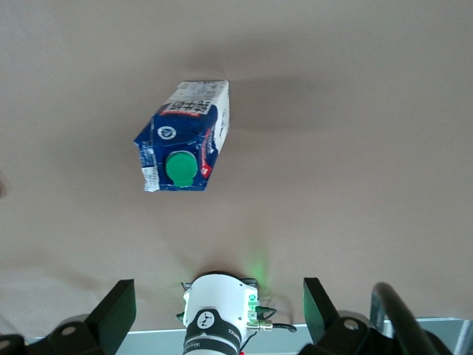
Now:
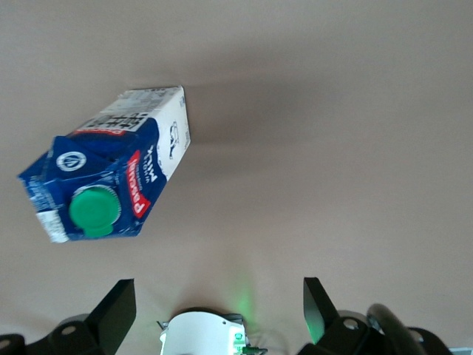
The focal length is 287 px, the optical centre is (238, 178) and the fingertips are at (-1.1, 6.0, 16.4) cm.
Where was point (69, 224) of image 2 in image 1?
[164, 177]
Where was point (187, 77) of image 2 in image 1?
[230, 73]
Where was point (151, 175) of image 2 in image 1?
[210, 148]
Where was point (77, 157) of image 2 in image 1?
[170, 130]
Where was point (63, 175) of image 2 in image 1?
[163, 142]
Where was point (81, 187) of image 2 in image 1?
[173, 151]
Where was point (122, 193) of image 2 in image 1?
[199, 157]
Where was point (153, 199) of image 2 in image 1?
[212, 166]
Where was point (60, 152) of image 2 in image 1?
[159, 126]
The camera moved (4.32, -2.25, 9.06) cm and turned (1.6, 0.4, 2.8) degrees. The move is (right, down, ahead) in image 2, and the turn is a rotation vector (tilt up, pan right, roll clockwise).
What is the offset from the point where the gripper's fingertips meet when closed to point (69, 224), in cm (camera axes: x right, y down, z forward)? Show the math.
Same point in image 1: (164, 177)
Lens distortion: small
With the camera's turn undone = (164, 177) rotated by (-1.6, -0.4, -2.8) degrees = (162, 189)
Disparity in x = 162 - 69 = 93 px
Pixels from centre = 162 - 238 = -76 px
Depth = (focal length · move right - pixels from centre · move ahead) / disparity = (287 · 4.32 - (-76) · 9.06) / 93 = (1239.84 - (-688.56)) / 93 = 1928.4 / 93 = 20.7 cm
Right of the camera = (x - centre x) · depth / focal length = (69 - 238) · 20.7 / 287 = -12.2 cm
Down from the camera = (y - centre y) · depth / focal length = (224 - 178) · 20.7 / 287 = 3.3 cm
From the fingertips = (right, down, depth) - fingertips = (-12.2, 3.3, 20.7) - (-1.1, 6.0, 16.4) = (-11.1, -2.7, 4.3) cm
Would closing now pinch that exact spot? no
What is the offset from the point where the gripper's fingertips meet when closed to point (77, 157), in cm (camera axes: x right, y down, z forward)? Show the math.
Same point in image 1: (170, 130)
Lens distortion: small
With the camera's turn undone = (170, 130) rotated by (-1.6, -0.4, -2.8) degrees = (166, 142)
Disparity in x = 166 - 77 = 89 px
Pixels from centre = 166 - 238 = -72 px
Depth = (focal length · move right - pixels from centre · move ahead) / disparity = (287 · 4.32 - (-72) · 9.06) / 89 = (1239.84 - (-652.32)) / 89 = 1892.16 / 89 = 21.3 cm
Right of the camera = (x - centre x) · depth / focal length = (77 - 238) · 21.3 / 287 = -11.9 cm
Down from the camera = (y - centre y) · depth / focal length = (157 - 178) · 21.3 / 287 = -1.6 cm
From the fingertips = (right, down, depth) - fingertips = (-11.9, -1.6, 21.3) - (-1.1, 6.0, 16.4) = (-10.8, -7.6, 4.9) cm
Would closing now pinch that exact spot? no
